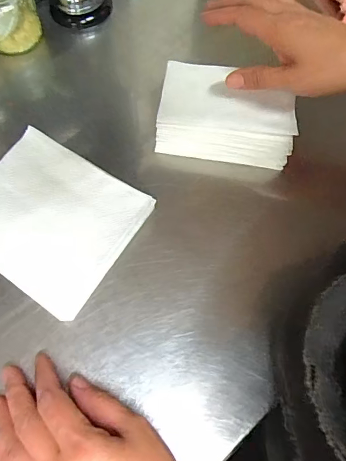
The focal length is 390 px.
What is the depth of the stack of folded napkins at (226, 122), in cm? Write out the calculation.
Opposite edges: (158, 107), (298, 127)
Real span ≈ 14.2 cm
Span in pixels = √((298 − 158)² + (127 − 107)²) = 141 px
Depth = focal length × real span / span in pixels = 390 × 14.2 / 141 = 39.3 cm
